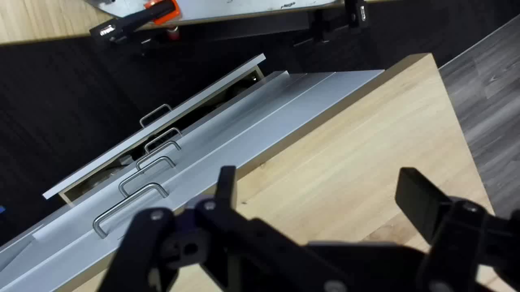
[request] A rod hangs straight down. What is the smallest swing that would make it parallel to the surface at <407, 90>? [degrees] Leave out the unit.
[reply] 90
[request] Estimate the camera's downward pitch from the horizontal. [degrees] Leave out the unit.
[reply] 73
